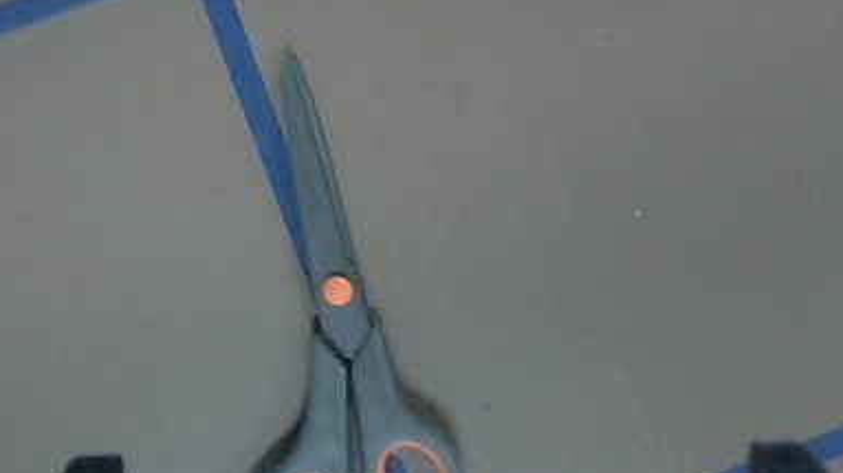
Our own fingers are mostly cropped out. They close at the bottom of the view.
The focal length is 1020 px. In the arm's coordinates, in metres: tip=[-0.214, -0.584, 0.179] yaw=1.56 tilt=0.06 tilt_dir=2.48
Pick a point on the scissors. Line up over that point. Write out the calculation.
Scissors: pixel (357, 434)
Going straight down, the gripper lands at: (377, 241)
Error right in the image ~ -0.008 m
Error up in the image ~ -0.067 m
Image right, in the arm's axes = (cos(yaw), sin(yaw)) = (cos(1.56), sin(1.56)) = (0.011, 1.000)
Image up, in the arm's axes = (-sin(yaw), cos(yaw)) = (-1.000, 0.011)
Move = error right * image right + error up * image up = -0.008 * (0.011, 1.000) + (-0.067) * (-1.000, 0.011) = (0.067, -0.009) m
Target = tip + move = (-0.214, -0.584) + (0.067, -0.009) = (-0.147, -0.593) m
Distance to move = sqrt(0.067**2 + (-0.009)**2) = 0.068 m
Lined up to begin with (within 0.02 m)? 0.068 >= 0.02, so no
